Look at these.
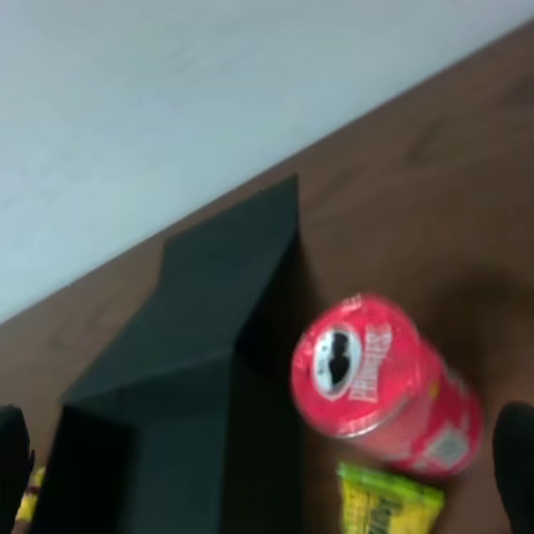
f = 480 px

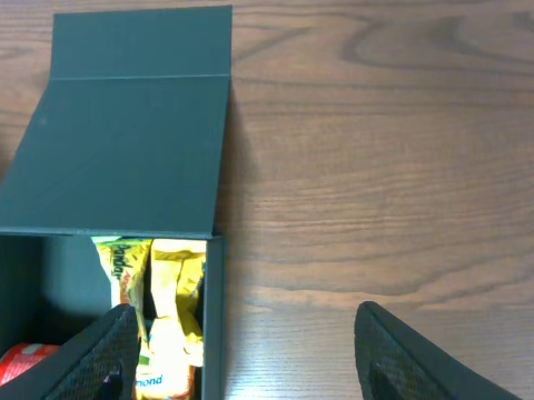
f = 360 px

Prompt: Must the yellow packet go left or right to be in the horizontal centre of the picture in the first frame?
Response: left

